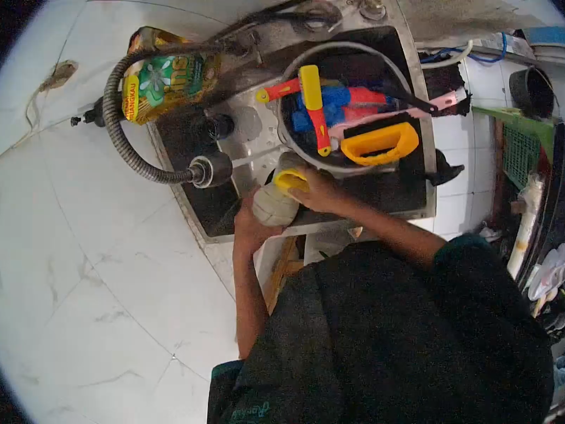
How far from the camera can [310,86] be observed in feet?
0.916

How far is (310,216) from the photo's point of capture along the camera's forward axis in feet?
1.674

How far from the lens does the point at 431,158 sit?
0.318 meters

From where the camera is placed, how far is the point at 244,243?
0.409m

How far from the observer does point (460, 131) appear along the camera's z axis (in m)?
0.815

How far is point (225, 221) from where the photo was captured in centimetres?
62.1

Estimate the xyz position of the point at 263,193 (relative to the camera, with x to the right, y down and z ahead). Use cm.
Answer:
(-4.3, -4.0, 48.5)

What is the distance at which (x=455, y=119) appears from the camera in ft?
2.596

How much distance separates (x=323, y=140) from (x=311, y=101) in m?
0.066

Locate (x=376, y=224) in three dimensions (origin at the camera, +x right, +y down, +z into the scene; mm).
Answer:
(163, 21, 353)

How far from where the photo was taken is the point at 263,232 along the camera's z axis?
0.433m

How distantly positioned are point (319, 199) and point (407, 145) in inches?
7.89

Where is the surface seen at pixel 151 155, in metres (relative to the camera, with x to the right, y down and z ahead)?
(-0.351, -0.153, 0.489)

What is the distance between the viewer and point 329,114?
1.070ft
